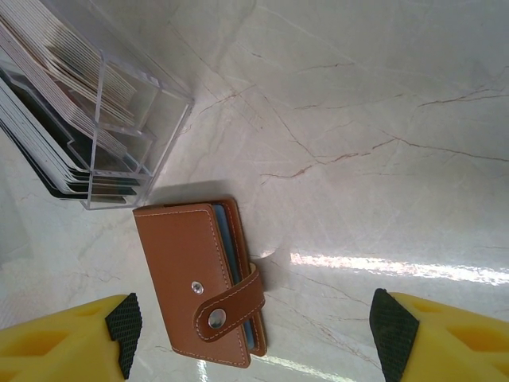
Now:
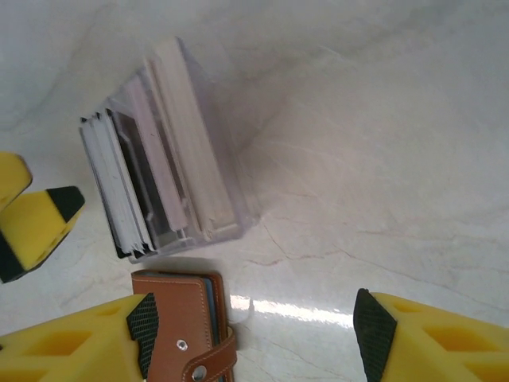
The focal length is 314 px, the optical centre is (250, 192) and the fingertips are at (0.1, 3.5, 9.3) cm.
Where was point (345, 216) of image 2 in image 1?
[400, 85]
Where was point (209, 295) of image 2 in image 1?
[222, 224]
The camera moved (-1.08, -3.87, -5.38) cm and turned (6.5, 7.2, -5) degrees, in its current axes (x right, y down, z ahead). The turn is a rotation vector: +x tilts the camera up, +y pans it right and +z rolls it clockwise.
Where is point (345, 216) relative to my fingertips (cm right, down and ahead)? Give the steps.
In image 1: (400, 85)
Lens distortion: small
Without the rotation = (400, 85) rotated by (-6.5, -7.2, 5) degrees = (357, 138)
Parallax in y = 138 − 216 = -78 px
Pixels from centre = 138 − 192 = -54 px
Depth = (focal length × move down − pixels from centre × move ahead) ÷ parallax = (314 × (-3.87) − (-54) × (-5.38)) ÷ (-78) = (-1215.18 − 290.52) ÷ (-78) = -1505.7 ÷ (-78) = 19.3 cm
Right of the camera = (x − centre x) × depth ÷ focal length = (345 − 250) × 19.3 ÷ 314 = 5.8 cm
Down from the camera = (y − centre y) × depth ÷ focal length = (216 − 192) × 19.3 ÷ 314 = 1.5 cm
From the fingertips = (right, down, depth) − fingertips = (5.8, 1.5, 19.3) − (0.1, 3.5, 9.3) = (5.7, -2.0, 10.0) cm
Between the fingers? no
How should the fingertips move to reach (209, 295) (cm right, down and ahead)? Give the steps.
In image 1: (222, 224)
Lens distortion: small
Without the rotation = (222, 224) rotated by (-6.5, -7.2, 5) degrees = (176, 257)
Parallax in y = 257 − 295 = -38 px
Pixels from centre = 257 − 192 = 65 px
Depth = (focal length × move down − pixels from centre × move ahead) ÷ parallax = (314 × (-3.87) − 65 × (-5.38)) ÷ (-38) = (-1215.18 − (-349.7)) ÷ (-38) = -865.48 ÷ (-38) = 22.8 cm
Right of the camera = (x − centre x) × depth ÷ focal length = (209 − 250) × 22.8 ÷ 314 = -3.0 cm
Down from the camera = (y − centre y) × depth ÷ focal length = (295 − 192) × 22.8 ÷ 314 = 7.5 cm
From the fingertips = (right, down, depth) − fingertips = (-3.0, 7.5, 22.8) − (0.1, 3.5, 9.3) = (-3.1, 4.0, 13.5) cm
Between the fingers? no
